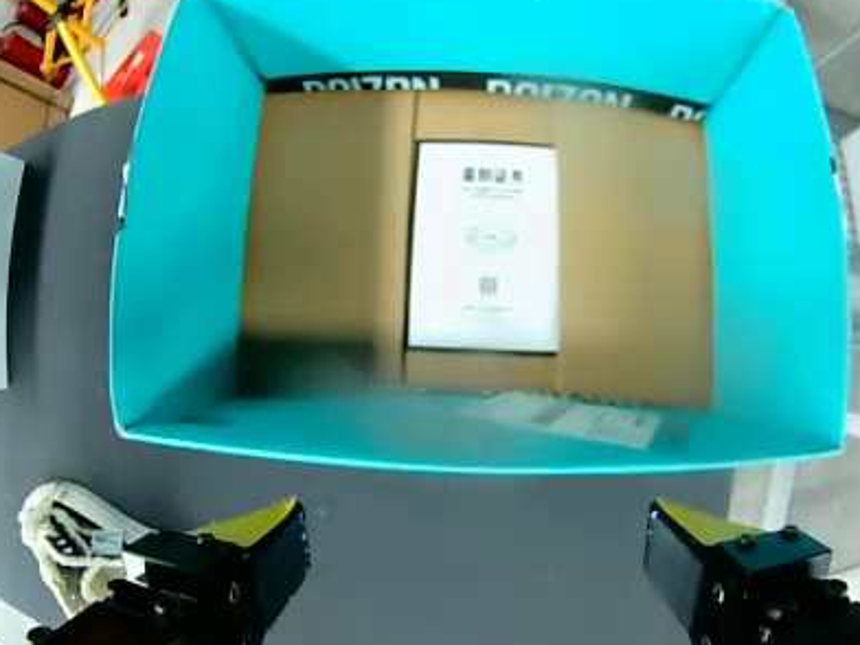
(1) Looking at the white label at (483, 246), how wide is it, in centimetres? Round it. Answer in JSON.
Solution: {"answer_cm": 11}
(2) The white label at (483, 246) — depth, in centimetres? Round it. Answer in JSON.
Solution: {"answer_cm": 35}
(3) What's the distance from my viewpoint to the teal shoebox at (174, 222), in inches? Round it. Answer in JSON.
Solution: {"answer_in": 9}
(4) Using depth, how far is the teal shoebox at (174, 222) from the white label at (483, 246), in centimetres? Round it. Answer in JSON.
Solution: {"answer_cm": 22}
